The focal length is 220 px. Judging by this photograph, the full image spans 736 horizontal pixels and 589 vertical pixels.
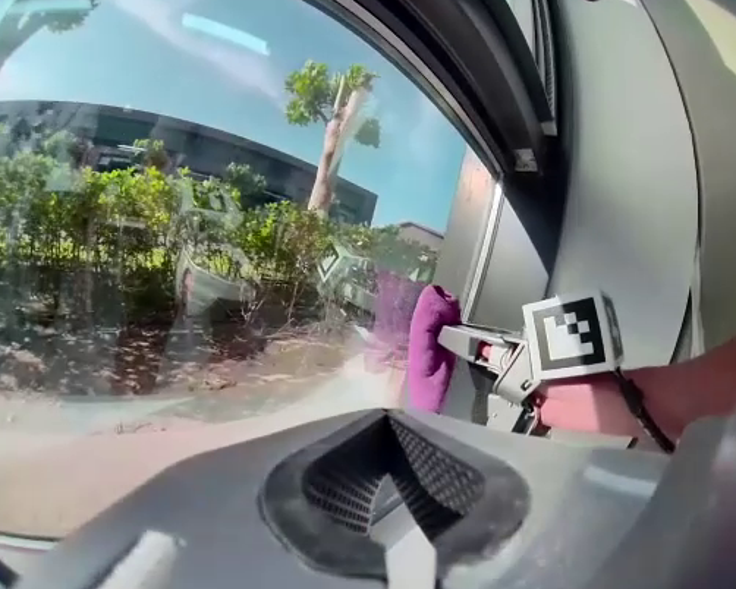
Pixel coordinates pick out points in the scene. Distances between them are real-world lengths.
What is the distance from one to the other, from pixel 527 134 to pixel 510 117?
3.8 cm

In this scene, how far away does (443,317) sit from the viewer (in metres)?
0.26

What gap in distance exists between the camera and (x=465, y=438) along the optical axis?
7.0cm

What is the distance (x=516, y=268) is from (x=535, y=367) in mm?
258

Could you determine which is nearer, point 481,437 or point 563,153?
point 481,437

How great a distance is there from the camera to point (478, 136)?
0.29 meters

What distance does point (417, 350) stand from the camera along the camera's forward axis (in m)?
0.28

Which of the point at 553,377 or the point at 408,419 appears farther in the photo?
the point at 553,377

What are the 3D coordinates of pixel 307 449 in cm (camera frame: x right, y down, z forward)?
(-2.2, 5.3, 6.6)

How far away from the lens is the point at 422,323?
0.890 ft

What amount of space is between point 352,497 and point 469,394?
385mm

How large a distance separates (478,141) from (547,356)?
344mm

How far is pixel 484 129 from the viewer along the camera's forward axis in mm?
266

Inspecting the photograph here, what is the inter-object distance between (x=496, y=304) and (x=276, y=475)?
0.41 meters

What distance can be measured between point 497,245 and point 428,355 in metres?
0.25

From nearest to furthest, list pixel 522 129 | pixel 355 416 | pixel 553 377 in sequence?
pixel 355 416
pixel 553 377
pixel 522 129

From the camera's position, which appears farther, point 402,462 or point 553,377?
point 553,377

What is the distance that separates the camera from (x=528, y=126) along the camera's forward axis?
0.23m

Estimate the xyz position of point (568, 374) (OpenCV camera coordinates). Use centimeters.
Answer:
(15.6, 6.3, 12.9)

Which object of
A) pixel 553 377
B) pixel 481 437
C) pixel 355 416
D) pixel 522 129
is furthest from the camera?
pixel 522 129

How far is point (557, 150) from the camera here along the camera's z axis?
0.29 metres

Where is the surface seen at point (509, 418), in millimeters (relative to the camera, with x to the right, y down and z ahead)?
(135, 120, 172)

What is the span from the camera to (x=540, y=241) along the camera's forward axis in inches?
12.58
